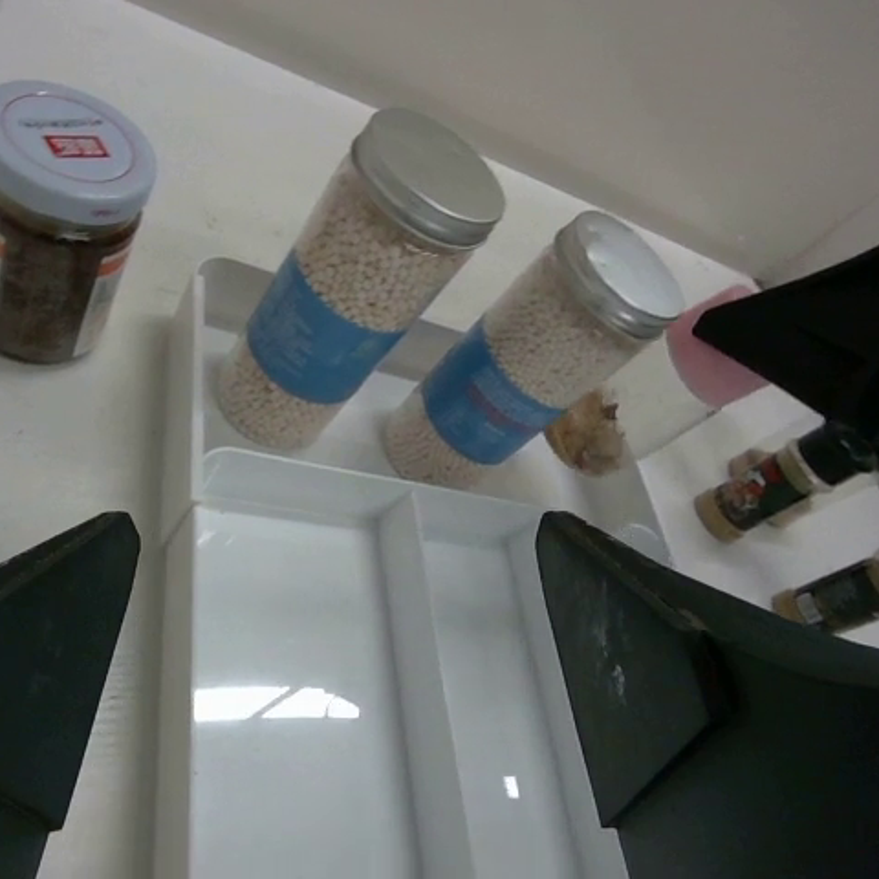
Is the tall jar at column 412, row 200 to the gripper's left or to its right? right
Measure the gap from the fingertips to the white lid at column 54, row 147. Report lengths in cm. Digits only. 18.1
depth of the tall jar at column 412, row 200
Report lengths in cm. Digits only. 23.4
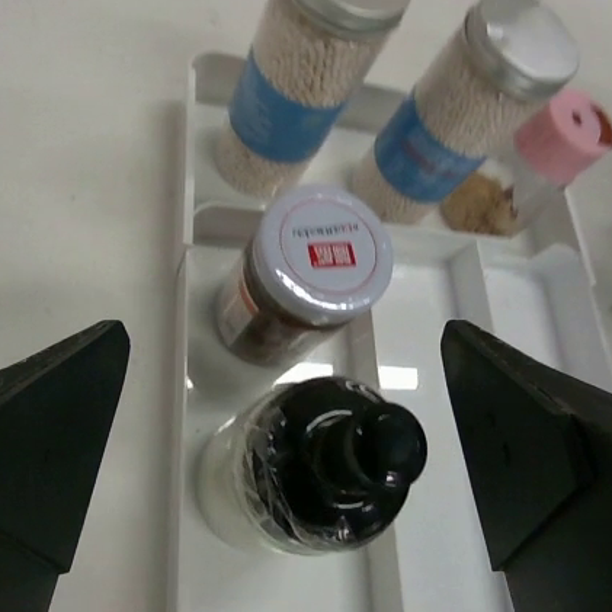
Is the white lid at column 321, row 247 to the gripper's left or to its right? right
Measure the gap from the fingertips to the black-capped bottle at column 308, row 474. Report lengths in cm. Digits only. 5.2
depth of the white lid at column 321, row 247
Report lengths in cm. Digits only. 23.9
